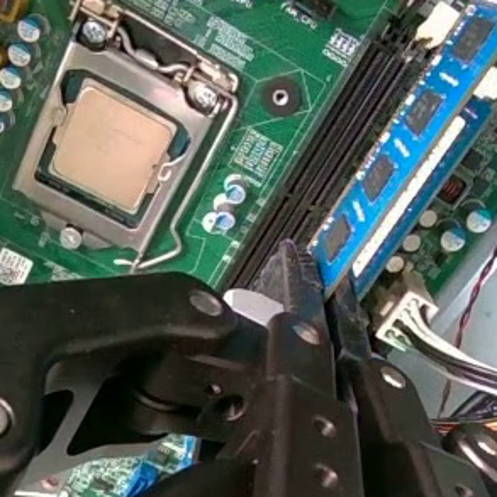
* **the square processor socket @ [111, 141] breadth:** 3 cm
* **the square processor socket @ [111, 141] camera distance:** 20 cm
